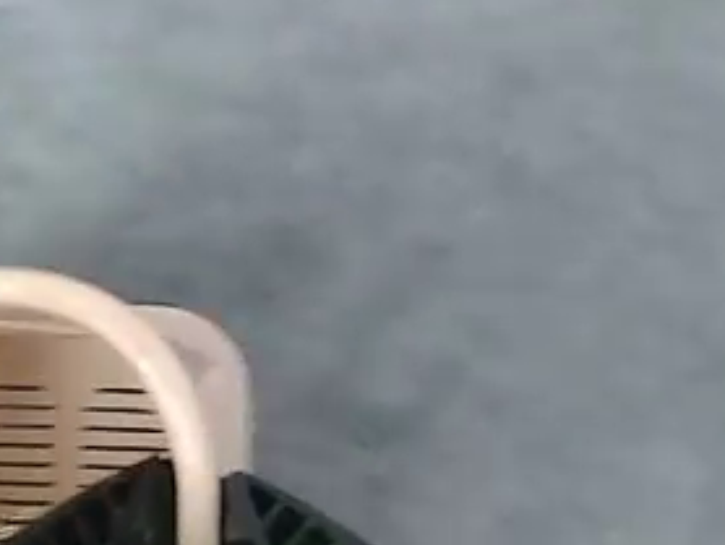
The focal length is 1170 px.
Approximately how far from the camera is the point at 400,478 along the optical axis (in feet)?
0.951

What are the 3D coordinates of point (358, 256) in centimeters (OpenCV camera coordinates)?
(-0.1, -0.4, 29.5)

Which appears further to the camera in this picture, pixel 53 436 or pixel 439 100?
pixel 439 100

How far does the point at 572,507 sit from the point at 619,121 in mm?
102

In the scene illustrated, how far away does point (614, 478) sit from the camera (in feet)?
0.999

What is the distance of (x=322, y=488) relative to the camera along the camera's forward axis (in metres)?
0.284

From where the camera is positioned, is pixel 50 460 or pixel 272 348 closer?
pixel 50 460

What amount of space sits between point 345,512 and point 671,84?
0.474 ft

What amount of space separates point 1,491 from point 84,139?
0.283ft

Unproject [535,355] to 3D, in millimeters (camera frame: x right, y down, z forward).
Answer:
(44, 21, 303)

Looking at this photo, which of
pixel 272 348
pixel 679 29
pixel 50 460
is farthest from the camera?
pixel 679 29

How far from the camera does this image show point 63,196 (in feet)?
0.909

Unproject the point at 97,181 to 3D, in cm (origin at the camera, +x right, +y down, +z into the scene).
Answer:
(-6.4, -2.2, 28.0)

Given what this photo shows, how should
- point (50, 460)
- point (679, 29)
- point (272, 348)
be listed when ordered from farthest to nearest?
point (679, 29) > point (272, 348) > point (50, 460)

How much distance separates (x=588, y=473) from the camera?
0.994 feet

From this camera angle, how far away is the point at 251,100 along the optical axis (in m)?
0.293

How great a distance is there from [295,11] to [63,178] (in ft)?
0.238

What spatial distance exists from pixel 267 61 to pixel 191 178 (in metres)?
0.036

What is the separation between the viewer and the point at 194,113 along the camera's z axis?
0.946 feet

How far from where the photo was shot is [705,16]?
1.080ft

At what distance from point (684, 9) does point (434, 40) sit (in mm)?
72

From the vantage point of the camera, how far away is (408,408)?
29.3 centimetres
